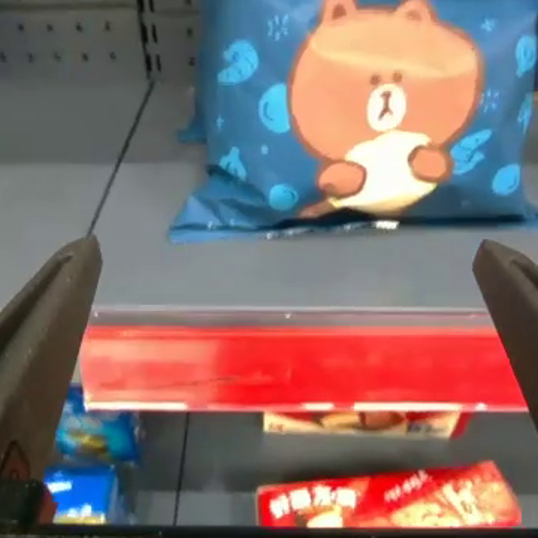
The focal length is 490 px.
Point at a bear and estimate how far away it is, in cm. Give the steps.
Position in the image: (386, 81)
Endpoints: (289, 109), (475, 109)
Size in the image = 475 - 289 = 186 px
Real size: about 9.4 cm
Distance from the camera = focal length * real size / size in the image = 490 * 9.4 / 186 = 24.8 cm
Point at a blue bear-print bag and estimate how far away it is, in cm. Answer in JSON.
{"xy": [363, 118], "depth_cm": 26.0}
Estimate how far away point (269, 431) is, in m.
0.629
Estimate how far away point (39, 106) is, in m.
0.408
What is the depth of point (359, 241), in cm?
27.2
